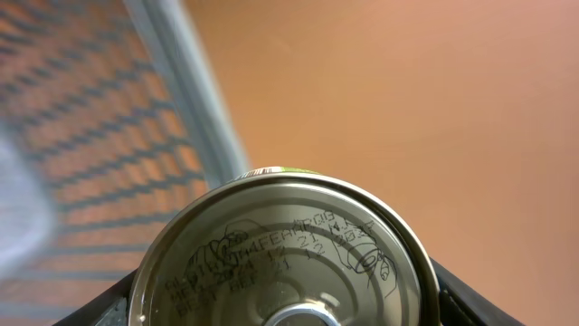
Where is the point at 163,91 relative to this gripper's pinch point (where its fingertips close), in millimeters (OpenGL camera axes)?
(-111, 98, -163)

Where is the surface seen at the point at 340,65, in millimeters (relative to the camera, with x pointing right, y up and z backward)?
(92, 179, -535)

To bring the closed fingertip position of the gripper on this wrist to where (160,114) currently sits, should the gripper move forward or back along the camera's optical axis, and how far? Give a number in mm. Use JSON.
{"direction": "forward", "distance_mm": 172}

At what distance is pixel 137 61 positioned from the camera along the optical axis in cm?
25.4

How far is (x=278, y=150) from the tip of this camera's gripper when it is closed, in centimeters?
53.7

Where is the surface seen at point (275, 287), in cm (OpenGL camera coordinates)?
(-0.4, -3.3, -7.9)

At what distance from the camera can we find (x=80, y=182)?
0.324 meters

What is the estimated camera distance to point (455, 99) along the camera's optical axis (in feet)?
1.571

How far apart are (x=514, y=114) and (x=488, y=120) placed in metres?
0.034

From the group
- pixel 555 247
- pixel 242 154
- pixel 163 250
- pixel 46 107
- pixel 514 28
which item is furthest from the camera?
pixel 555 247

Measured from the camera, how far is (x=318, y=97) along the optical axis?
0.566 metres

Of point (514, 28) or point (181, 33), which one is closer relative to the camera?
point (181, 33)

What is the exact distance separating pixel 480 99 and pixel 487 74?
3.8 cm

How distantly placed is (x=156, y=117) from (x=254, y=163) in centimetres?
39.3

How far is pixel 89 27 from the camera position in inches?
9.89

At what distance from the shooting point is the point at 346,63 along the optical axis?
53.0 centimetres

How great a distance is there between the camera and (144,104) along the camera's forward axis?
0.268 m

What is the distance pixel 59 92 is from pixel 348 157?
17.76 inches

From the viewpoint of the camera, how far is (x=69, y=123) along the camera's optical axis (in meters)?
0.298

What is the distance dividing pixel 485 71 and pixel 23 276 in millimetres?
640

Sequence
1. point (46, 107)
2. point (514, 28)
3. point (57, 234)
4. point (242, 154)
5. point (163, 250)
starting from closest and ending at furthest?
point (163, 250)
point (242, 154)
point (46, 107)
point (57, 234)
point (514, 28)

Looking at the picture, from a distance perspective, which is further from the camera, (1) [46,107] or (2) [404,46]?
(2) [404,46]

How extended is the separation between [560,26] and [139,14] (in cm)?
53.4

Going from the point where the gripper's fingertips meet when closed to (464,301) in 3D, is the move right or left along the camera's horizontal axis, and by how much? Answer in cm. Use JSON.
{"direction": "right", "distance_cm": 3.9}

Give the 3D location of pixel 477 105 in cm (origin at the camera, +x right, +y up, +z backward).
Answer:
(30.2, 9.4, -47.0)

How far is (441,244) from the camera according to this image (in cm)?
55.1

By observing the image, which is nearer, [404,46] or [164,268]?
[164,268]
